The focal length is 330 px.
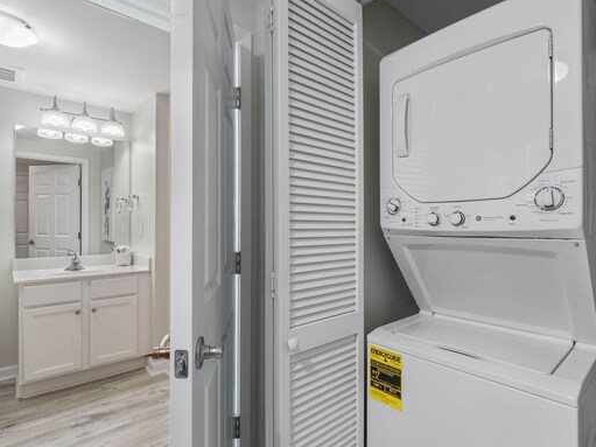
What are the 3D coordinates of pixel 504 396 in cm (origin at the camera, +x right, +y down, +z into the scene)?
(59, 49, 96)

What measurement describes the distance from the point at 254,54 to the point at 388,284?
1.32 metres

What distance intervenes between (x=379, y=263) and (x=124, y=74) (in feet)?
8.58

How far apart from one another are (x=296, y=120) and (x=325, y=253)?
0.51 meters

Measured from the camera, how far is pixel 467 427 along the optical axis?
3.41 ft

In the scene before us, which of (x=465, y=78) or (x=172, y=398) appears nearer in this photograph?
(x=172, y=398)

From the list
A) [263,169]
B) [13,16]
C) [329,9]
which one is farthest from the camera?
[13,16]

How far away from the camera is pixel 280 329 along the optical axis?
114cm

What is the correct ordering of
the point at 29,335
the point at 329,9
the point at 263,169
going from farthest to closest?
the point at 29,335, the point at 263,169, the point at 329,9

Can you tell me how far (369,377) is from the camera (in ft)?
4.34

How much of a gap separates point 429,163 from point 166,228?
270cm

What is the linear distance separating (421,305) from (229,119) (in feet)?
3.93

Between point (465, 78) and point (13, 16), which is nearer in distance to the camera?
point (465, 78)

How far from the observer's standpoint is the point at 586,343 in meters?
1.13

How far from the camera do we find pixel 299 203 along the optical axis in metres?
1.21

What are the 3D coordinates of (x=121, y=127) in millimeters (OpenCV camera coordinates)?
(-1823, -990, 3446)

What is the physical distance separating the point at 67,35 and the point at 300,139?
2049mm

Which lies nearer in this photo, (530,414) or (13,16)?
(530,414)

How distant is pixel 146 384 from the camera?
9.63 ft

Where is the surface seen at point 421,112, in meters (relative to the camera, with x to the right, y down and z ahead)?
(0.46, -0.41, 1.25)

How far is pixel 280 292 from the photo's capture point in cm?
115

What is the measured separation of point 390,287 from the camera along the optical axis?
1649 mm

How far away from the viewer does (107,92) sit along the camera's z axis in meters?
3.16
